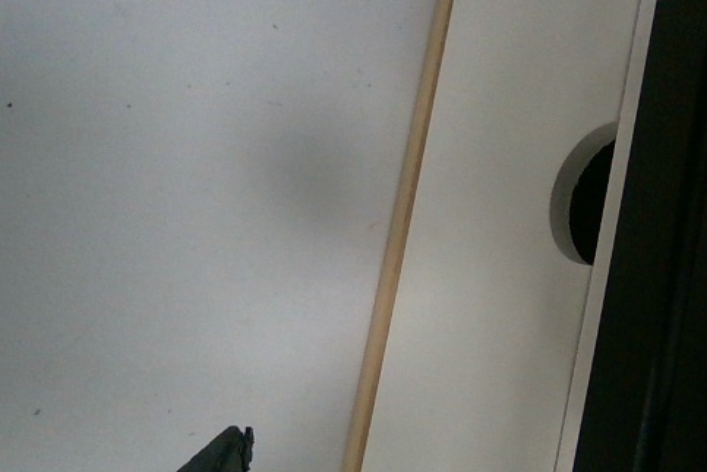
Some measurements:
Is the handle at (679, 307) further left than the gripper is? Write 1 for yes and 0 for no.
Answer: 0
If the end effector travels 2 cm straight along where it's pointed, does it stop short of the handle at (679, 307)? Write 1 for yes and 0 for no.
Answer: 0
